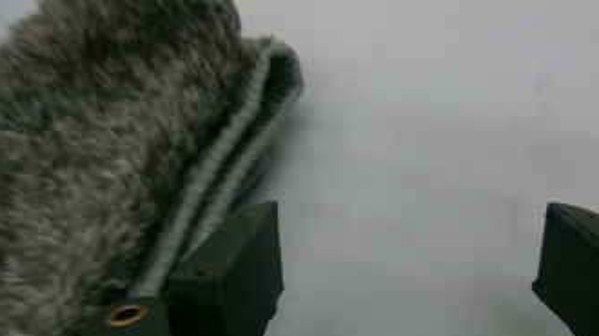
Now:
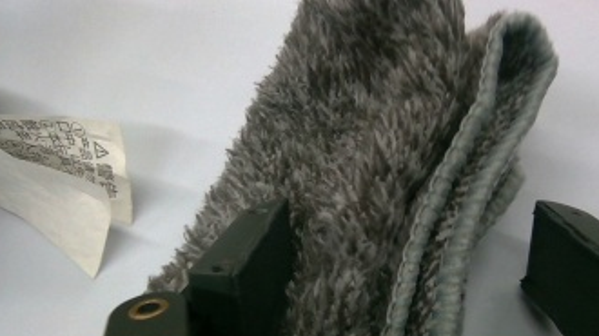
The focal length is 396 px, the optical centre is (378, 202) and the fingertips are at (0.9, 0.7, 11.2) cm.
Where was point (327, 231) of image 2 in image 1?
[108, 188]
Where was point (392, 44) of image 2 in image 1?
[178, 39]
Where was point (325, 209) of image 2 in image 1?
[107, 169]
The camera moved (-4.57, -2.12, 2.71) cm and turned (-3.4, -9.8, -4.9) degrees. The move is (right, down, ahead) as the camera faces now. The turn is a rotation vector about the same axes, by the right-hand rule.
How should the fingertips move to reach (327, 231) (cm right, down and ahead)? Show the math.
Same point in image 1: (108, 188)
Lens distortion: small
Without the rotation = (108, 188) rotated by (3.4, 9.8, 4.9) degrees = (199, 148)
Disparity in x = 199 - 327 = -128 px
Pixels from centre = 199 - 378 = -179 px
Depth = (focal length * move right - pixels from centre * move ahead) / disparity = (396 * (-4.57) - (-179) * 2.71) / (-128) = (-1809.72 - (-485.09)) / (-128) = -1324.63 / (-128) = 10.3 cm
Right of the camera = (x - centre x) * depth / focal length = (327 - 378) * 10.3 / 396 = -1.3 cm
Down from the camera = (y - centre y) * depth / focal length = (231 - 202) * 10.3 / 396 = 0.8 cm
Offset = (right, down, depth) - fingertips = (-1.3, 0.8, 10.3) - (0.9, 0.7, 11.2) = (-2.2, 0.1, -0.9) cm
If I closed now, would that point be between the fingertips? maybe
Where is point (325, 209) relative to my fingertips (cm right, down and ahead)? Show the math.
Same point in image 1: (107, 169)
Lens distortion: small
Without the rotation = (107, 169) rotated by (3.4, 9.8, 4.9) degrees = (199, 131)
Disparity in x = 199 - 325 = -126 px
Pixels from centre = 199 - 378 = -179 px
Depth = (focal length * move right - pixels from centre * move ahead) / disparity = (396 * (-4.57) - (-179) * 2.71) / (-126) = (-1809.72 - (-485.09)) / (-126) = -1324.63 / (-126) = 10.5 cm
Right of the camera = (x - centre x) * depth / focal length = (325 - 378) * 10.5 / 396 = -1.4 cm
Down from the camera = (y - centre y) * depth / focal length = (209 - 202) * 10.5 / 396 = 0.2 cm
Offset = (right, down, depth) - fingertips = (-1.4, 0.2, 10.5) - (0.9, 0.7, 11.2) = (-2.3, -0.5, -0.7) cm
If I closed now, would that point be between the fingertips? maybe
